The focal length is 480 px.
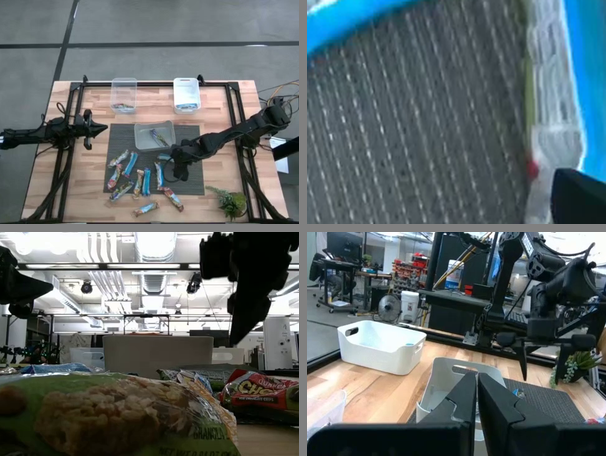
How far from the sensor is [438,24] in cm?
18.7

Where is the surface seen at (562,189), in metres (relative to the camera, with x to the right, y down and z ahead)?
(0.022, 0.017, 0.106)

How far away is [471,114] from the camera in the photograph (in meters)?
0.184

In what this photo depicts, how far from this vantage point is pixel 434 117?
186 millimetres

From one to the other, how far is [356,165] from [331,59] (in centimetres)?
4.4

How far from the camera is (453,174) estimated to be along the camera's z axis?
0.604ft

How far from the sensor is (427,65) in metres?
0.186

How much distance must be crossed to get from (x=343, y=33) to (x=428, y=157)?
57mm

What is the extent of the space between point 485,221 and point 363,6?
9.1 centimetres

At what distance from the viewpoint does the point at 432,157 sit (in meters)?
0.185

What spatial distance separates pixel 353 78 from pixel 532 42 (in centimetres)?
7.2

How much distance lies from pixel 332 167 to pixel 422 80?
0.166 ft

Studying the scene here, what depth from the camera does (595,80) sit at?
0.489ft

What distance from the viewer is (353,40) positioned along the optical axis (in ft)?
0.625

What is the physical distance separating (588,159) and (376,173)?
8.2 centimetres

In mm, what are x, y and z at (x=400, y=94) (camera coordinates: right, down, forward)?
(-22, -7, 187)

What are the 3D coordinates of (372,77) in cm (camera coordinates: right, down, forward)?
(-3.4, -1.4, 18.9)

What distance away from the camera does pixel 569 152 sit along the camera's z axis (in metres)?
0.158
